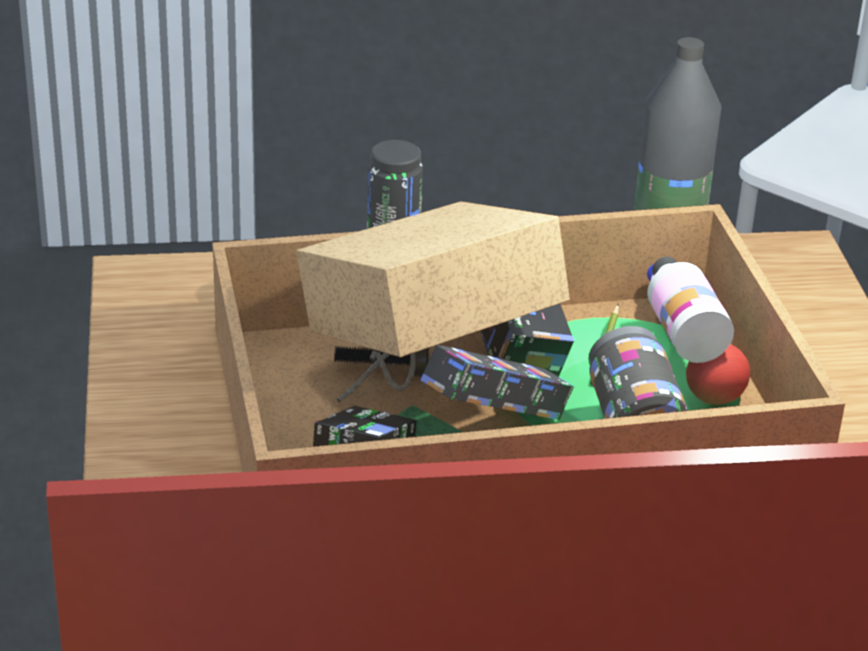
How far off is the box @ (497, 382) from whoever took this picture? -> 1.97 meters.
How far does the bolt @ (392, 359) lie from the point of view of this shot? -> 2.15 meters.
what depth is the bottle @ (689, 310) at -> 2.04 meters.
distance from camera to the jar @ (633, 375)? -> 2.00 meters.
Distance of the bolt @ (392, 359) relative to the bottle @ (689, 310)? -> 0.34 meters.
